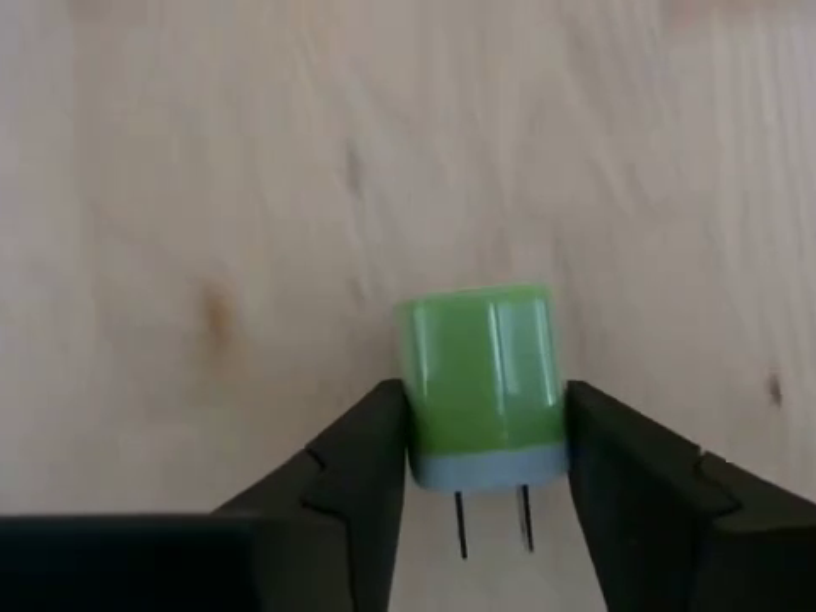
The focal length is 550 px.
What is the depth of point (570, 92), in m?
0.135
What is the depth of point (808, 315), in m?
0.134
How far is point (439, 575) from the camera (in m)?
0.124
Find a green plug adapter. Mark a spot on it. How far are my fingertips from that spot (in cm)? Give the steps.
Where the fingertips would meet: pixel (485, 399), depth ≈ 10.9 cm
Green plug adapter: pixel (476, 383), depth ≈ 9.9 cm
Ahead = object depth - fingertip depth = 9.9 - 10.9 = -1.0 cm
Right of the fingertips ≈ -0.3 cm
Down from the fingertips ≈ -0.4 cm
Distance = √(ahead² + right² + down²) = √((-1.0)² + (-0.3)² + (-0.4)²) = 1.1 cm
